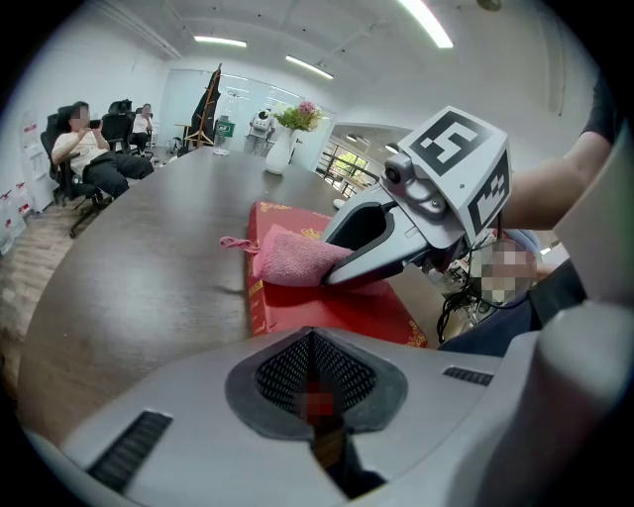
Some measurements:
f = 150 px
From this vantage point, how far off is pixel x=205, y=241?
189 millimetres

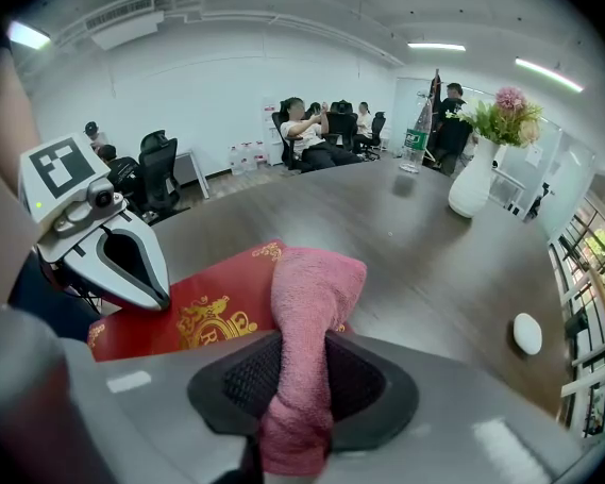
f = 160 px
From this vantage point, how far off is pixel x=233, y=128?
2398 millimetres

